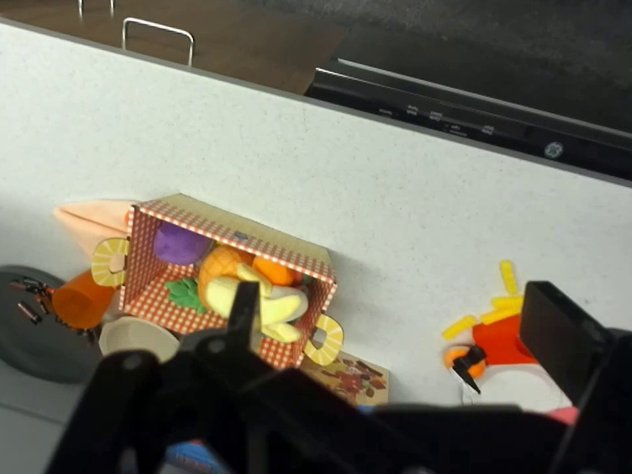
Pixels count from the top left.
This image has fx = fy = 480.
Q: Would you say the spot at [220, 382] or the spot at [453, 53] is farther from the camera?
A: The spot at [453, 53].
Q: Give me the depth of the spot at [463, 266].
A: 66.2 centimeters.
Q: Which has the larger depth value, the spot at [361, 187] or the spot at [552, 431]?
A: The spot at [361, 187].
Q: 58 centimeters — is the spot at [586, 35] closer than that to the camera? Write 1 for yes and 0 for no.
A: 0
